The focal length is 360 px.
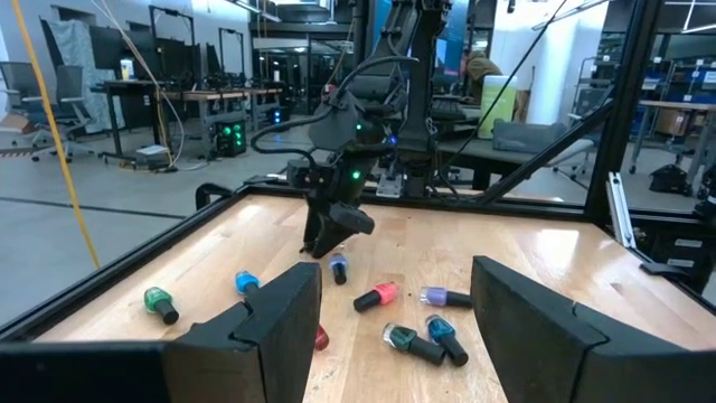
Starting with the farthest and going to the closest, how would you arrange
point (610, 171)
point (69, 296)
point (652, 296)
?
point (610, 171), point (652, 296), point (69, 296)

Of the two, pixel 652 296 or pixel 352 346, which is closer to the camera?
pixel 352 346

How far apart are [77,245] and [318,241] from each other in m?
2.59

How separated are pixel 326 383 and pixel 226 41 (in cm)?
534.7

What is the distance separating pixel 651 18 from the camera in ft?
1.96

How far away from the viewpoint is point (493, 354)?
0.09 metres

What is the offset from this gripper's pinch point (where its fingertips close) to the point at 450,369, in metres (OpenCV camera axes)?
(0.071, 0.130, 0.218)

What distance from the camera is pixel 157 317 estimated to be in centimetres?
37.9

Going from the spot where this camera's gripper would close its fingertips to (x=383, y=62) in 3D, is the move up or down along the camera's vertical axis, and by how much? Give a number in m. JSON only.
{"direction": "up", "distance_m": 0.215}

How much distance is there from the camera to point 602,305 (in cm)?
43.9

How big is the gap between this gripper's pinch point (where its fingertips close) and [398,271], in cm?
39.8

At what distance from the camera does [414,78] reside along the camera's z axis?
666mm

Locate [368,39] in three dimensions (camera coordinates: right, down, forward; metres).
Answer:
(0.023, -0.494, 1.075)

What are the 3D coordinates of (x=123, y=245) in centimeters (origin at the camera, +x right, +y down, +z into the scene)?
(-156.3, 26.4, 236.5)

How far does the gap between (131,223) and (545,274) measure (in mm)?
2973

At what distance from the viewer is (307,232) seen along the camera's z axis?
54.8 cm

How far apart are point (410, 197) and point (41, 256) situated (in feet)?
8.34

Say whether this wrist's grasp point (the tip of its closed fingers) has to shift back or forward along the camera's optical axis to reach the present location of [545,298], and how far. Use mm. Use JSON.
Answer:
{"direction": "back", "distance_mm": 33}

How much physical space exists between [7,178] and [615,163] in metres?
4.98

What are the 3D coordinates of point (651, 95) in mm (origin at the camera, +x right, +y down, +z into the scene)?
(3441, -1300, 4241)

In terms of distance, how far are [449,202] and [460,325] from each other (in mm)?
384

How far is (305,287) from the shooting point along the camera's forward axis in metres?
0.08

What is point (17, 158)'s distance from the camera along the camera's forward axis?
433.9 centimetres

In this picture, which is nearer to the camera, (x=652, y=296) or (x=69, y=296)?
(x=69, y=296)

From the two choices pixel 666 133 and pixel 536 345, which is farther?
pixel 666 133

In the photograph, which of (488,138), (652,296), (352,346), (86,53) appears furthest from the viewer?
(86,53)

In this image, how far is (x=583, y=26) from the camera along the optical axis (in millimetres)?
3864
